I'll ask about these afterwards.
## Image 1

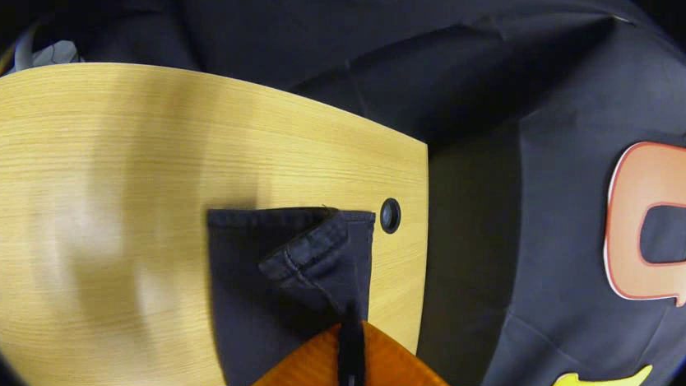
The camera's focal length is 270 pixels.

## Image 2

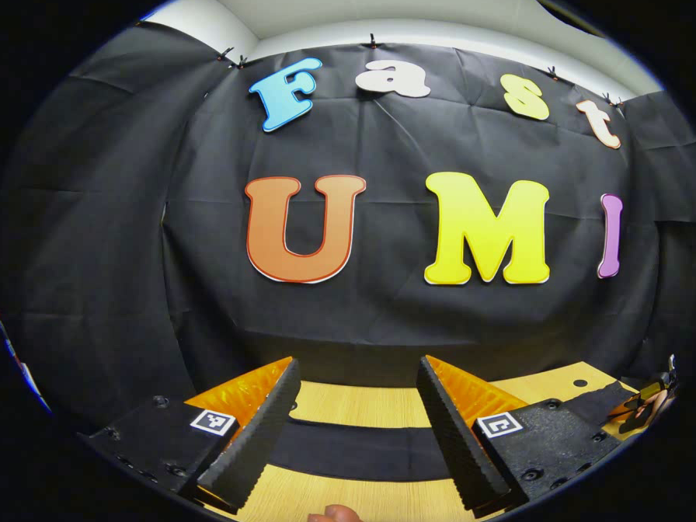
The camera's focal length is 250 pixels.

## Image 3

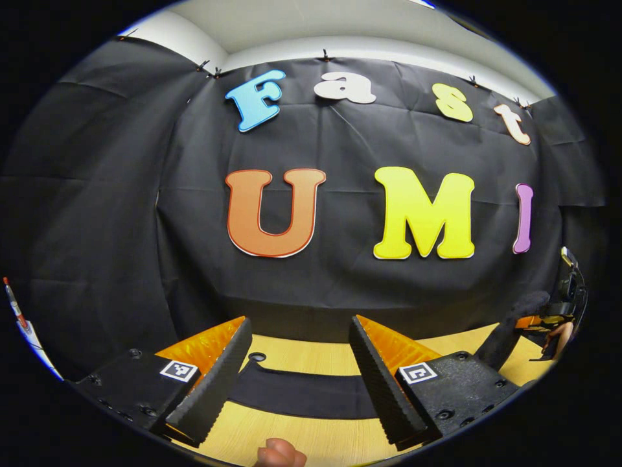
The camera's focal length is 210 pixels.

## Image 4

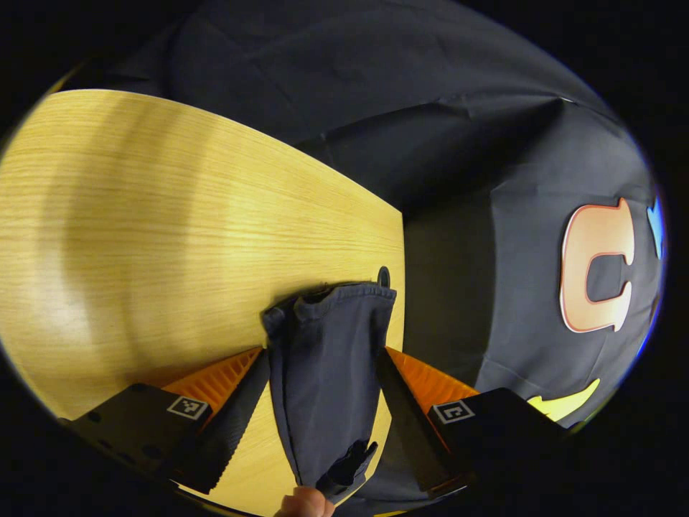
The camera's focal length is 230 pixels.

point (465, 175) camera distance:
40.1 cm
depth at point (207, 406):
5.6 cm
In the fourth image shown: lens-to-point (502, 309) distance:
38.0 cm
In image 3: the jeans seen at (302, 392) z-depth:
40.3 cm
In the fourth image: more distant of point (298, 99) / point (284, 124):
Point (284, 124)
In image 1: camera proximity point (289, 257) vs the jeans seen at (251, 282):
Point (289, 257)
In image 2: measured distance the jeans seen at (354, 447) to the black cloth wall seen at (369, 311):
39.1 cm
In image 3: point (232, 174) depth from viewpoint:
63.8 cm
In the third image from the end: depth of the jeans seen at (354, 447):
40.2 cm
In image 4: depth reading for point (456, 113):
35.7 cm
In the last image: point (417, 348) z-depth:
48.7 cm
